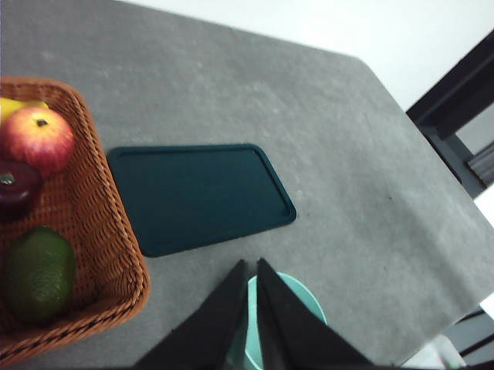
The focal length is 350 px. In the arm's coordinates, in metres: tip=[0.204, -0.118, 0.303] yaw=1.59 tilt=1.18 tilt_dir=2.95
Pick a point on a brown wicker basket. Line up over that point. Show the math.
Brown wicker basket: at (116, 255)
Where the gripper would land: below the picture
Offset right in the picture: about -0.040 m
Offset up in the picture: about 0.127 m
Picture right, in the arm's axes = (cos(yaw), sin(yaw)) = (cos(1.59), sin(1.59)) = (-0.019, 1.000)
Picture up, in the arm's axes = (-sin(yaw), cos(yaw)) = (-1.000, -0.019)
Move = offset right * picture right + offset up * picture up = -0.040 * (-0.019, 1.000) + 0.127 * (-1.000, -0.019) = (-0.126, -0.042) m
Goal = tip + move = (0.204, -0.118) + (-0.126, -0.042) = (0.078, -0.160) m
Distance to move = sqrt((-0.126)^2 + (-0.042)^2) = 0.133 m
Already lined up (within 0.02 m)? 0.133 >= 0.02, so no
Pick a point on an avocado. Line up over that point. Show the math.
Avocado: at (38, 271)
Where the gripper would land: below the picture
Offset right in the picture: about -0.095 m
Offset up in the picture: about 0.089 m
Picture right, in the arm's axes = (cos(yaw), sin(yaw)) = (cos(1.59), sin(1.59)) = (-0.019, 1.000)
Picture up, in the arm's axes = (-sin(yaw), cos(yaw)) = (-1.000, -0.019)
Move = offset right * picture right + offset up * picture up = -0.095 * (-0.019, 1.000) + 0.089 * (-1.000, -0.019) = (-0.087, -0.097) m
Goal = tip + move = (0.204, -0.118) + (-0.087, -0.097) = (0.117, -0.215) m
Distance to move = sqrt((-0.087)^2 + (-0.097)^2) = 0.130 m
Already lined up (within 0.02 m)? 0.130 >= 0.02, so no
